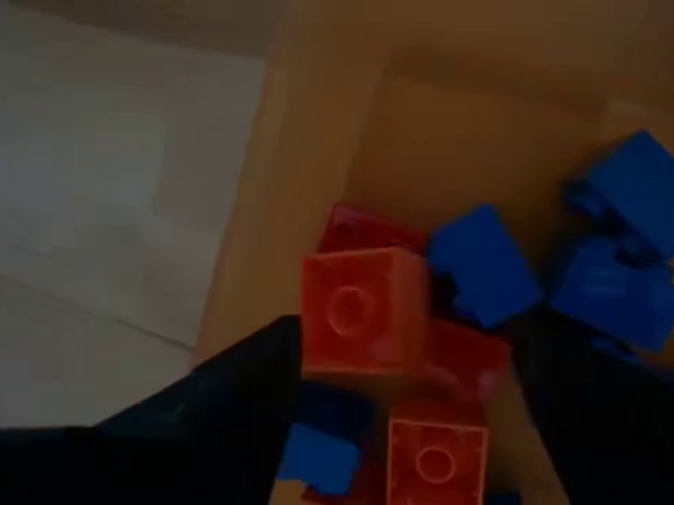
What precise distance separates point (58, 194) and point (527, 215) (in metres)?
0.19

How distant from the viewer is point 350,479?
14.7 centimetres

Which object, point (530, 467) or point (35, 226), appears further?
point (35, 226)

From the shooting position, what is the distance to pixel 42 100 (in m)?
0.20

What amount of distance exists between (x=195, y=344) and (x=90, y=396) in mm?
59

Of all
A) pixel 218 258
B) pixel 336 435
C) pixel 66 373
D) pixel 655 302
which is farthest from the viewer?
pixel 66 373

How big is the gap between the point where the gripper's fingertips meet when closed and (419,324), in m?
0.02

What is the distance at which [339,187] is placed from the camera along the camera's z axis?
0.17 meters

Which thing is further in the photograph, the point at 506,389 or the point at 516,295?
the point at 506,389

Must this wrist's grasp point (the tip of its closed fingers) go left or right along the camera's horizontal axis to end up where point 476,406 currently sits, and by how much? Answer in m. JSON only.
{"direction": "right", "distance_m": 0.030}

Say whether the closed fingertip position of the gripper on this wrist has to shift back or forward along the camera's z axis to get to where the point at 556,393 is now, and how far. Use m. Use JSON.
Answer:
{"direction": "back", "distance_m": 0.024}

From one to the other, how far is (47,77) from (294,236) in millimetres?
123

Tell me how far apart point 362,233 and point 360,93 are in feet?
0.18

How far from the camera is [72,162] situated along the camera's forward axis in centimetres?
19.7

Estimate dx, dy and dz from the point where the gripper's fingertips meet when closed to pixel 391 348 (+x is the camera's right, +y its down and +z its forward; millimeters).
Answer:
(-5, 5, 4)

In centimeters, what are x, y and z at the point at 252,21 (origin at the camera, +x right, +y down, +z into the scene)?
(-3.1, -8.6, 17.2)

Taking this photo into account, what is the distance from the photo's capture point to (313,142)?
171 mm

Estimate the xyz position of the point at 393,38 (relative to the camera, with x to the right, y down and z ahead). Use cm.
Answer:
(2.0, -7.5, 16.0)

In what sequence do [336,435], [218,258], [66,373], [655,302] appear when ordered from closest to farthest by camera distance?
1. [655,302]
2. [336,435]
3. [218,258]
4. [66,373]

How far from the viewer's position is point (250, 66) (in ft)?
0.57

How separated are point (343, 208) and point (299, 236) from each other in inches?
1.36

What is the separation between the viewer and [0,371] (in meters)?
0.22

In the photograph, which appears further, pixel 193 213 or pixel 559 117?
pixel 193 213

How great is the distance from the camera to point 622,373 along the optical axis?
0.07m

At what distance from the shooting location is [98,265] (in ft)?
0.66

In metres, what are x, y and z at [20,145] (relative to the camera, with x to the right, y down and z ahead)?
(-0.134, -0.045, 0.202)

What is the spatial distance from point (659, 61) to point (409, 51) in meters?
0.08
